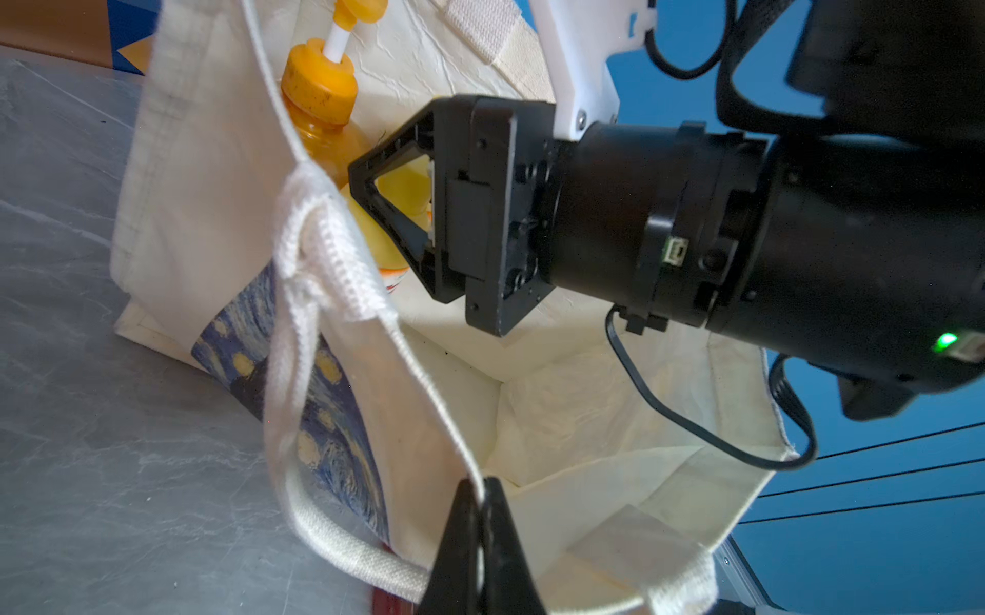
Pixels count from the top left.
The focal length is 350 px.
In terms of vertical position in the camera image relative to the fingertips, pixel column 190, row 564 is further down.
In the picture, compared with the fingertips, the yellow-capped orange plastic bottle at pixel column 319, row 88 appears higher.
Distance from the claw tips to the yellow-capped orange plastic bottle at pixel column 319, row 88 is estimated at 18.9 cm.
